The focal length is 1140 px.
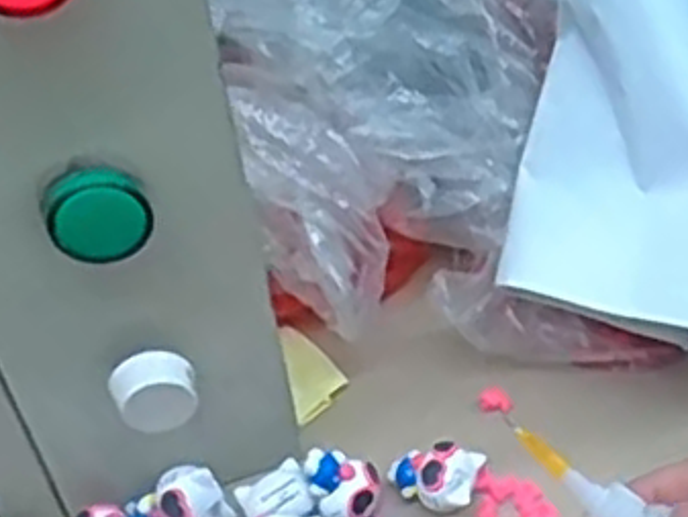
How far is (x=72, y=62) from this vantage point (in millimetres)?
333

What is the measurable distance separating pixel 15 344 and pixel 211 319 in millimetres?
71

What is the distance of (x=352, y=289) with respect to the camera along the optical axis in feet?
1.502

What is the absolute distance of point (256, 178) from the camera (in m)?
0.449

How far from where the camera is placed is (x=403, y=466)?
435mm

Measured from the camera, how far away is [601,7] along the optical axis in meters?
0.456

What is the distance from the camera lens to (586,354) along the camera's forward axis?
473 mm

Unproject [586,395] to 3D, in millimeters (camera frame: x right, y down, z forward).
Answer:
(103, 58, 478)

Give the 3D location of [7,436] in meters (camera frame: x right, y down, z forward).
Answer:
(-0.108, 0.061, 0.409)

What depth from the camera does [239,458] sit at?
0.448 m

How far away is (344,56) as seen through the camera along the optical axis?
46.9cm

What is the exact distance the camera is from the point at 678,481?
33.0 cm

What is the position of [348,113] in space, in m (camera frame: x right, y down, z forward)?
(0.004, -0.056, 0.474)
